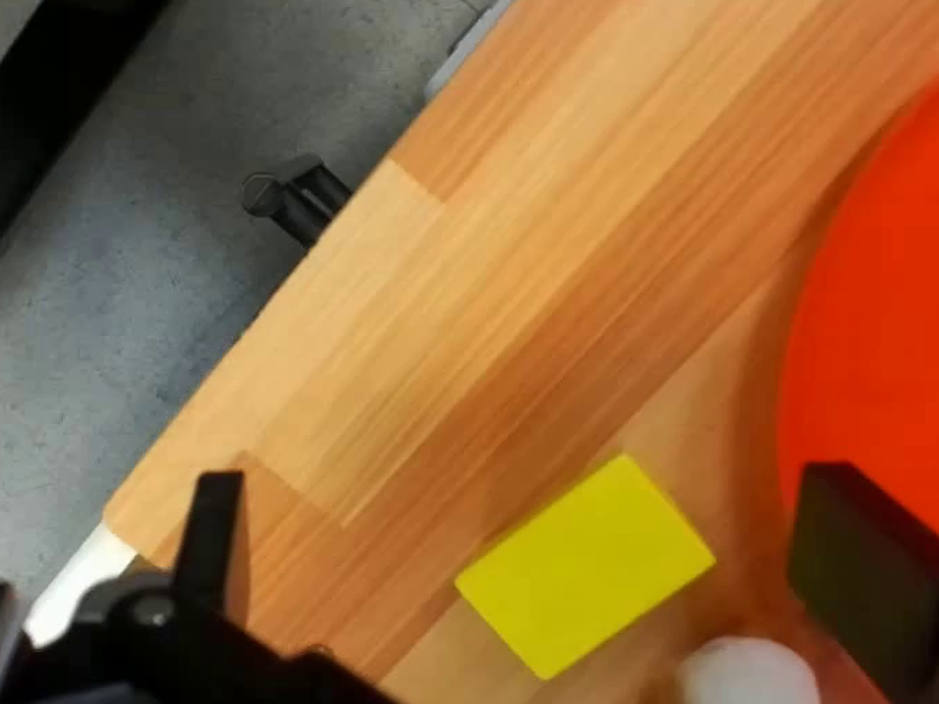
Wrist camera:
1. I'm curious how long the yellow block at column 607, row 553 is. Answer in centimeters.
4.1
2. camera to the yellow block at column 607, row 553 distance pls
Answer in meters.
0.189
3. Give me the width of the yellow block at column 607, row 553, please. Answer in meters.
0.028
